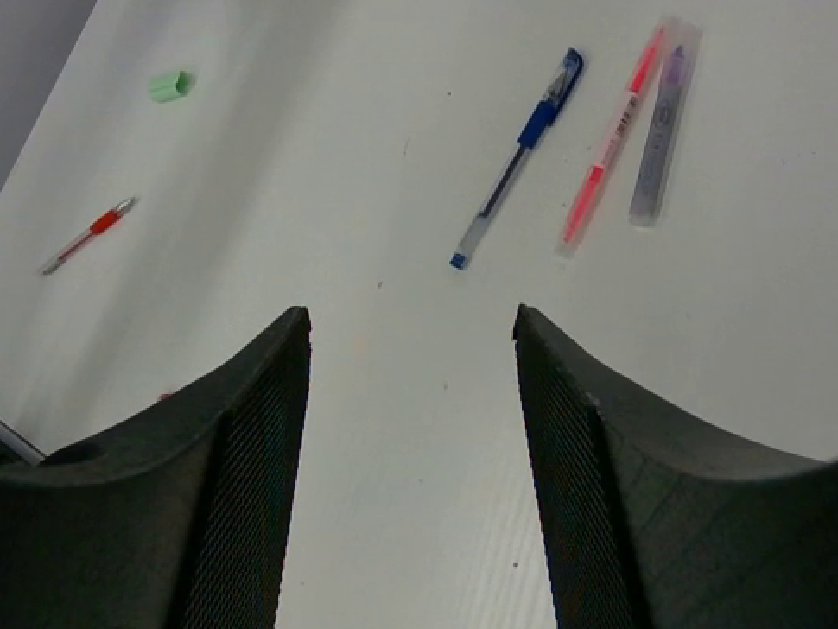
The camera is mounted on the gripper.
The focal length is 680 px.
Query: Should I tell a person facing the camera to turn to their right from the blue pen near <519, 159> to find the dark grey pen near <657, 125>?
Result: no
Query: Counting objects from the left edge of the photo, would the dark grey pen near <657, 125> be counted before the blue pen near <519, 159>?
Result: no
